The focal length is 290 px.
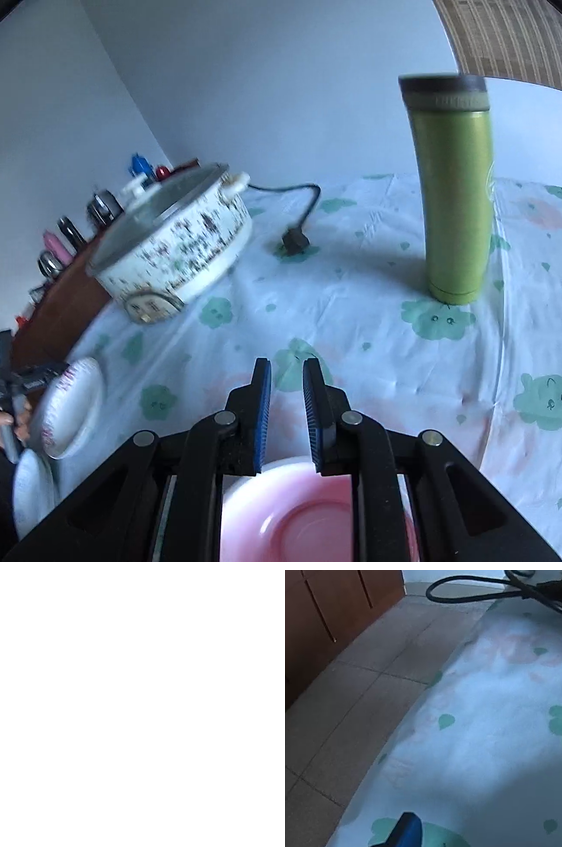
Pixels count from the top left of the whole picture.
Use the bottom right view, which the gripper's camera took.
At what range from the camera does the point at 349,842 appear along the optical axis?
15.2 cm

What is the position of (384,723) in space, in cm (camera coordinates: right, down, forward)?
(-19.1, 6.7, 137.7)

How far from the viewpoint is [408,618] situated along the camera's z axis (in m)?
1.997

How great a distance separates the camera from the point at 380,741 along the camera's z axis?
1306 mm

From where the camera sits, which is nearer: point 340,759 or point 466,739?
point 466,739

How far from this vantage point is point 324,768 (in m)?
1.292

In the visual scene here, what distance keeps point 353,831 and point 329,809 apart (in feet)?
3.636

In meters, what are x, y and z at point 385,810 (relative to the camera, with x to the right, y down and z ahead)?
(-0.024, 0.058, 0.161)

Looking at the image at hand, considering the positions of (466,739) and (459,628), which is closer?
(466,739)

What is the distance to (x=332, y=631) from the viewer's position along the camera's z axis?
1803mm

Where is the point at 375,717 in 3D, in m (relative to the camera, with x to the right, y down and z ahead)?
(-0.237, 0.043, 1.416)

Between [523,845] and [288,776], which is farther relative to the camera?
[288,776]

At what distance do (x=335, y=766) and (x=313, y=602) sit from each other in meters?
0.991

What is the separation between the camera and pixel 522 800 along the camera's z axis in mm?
144

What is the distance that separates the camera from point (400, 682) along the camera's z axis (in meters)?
1.543

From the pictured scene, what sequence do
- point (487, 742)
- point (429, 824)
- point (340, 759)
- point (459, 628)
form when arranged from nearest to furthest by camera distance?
point (429, 824) → point (487, 742) → point (340, 759) → point (459, 628)

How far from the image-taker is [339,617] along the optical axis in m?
1.807

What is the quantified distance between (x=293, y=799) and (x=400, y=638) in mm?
1151

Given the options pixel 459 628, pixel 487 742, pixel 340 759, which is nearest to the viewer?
pixel 487 742

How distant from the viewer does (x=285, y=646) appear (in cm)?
153.9

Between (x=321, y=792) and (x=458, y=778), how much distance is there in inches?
47.21

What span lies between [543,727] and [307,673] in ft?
5.818

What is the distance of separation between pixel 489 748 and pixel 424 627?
5.857 ft
